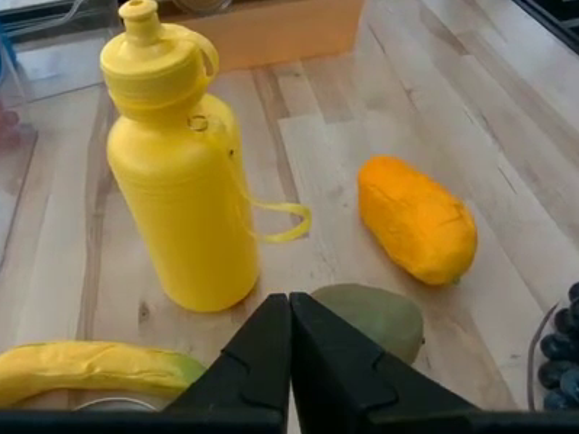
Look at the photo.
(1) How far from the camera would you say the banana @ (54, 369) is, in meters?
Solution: The depth is 0.259 meters.
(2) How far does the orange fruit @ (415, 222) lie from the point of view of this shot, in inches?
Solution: Somewhere near 12.2 inches.
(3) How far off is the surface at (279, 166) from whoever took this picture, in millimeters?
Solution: It's about 420 millimeters away.
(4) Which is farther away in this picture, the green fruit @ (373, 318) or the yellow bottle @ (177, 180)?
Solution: It would be the green fruit.
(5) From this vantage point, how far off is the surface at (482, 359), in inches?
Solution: It's 11.4 inches away.
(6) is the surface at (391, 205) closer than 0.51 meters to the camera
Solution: Yes
